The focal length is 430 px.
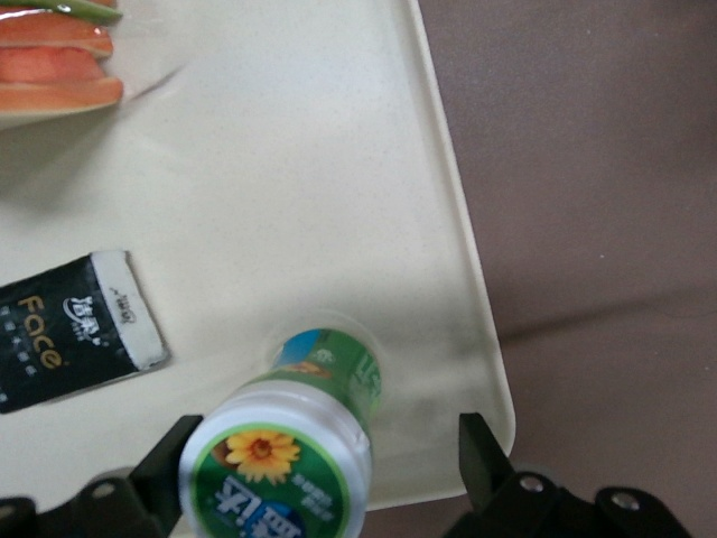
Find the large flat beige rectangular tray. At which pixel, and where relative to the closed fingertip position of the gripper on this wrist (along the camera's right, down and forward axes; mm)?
(281, 168), offset (-26, -97, 33)

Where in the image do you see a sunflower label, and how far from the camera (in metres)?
[281,464], 0.114 metres

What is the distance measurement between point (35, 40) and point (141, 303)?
0.11 metres

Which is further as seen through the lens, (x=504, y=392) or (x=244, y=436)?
(x=504, y=392)

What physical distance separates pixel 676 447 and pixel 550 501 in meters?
0.14

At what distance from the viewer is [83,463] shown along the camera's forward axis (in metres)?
0.22

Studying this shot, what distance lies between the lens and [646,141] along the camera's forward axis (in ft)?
0.57

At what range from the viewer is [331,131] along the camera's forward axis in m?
0.18

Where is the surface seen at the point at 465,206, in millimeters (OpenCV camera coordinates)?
(43, -26, 180)

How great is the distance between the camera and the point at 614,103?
17.2cm

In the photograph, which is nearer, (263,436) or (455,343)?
(263,436)

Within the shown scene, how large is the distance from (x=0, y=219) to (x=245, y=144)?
127 mm

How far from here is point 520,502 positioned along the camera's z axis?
9.0 centimetres

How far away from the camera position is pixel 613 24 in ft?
0.55

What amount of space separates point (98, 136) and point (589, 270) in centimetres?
22.5

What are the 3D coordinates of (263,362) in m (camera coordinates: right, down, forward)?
(-0.046, 0.043, 0.201)

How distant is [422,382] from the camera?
19.4cm

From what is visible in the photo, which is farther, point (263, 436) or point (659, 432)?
point (659, 432)

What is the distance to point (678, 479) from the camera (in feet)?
0.62
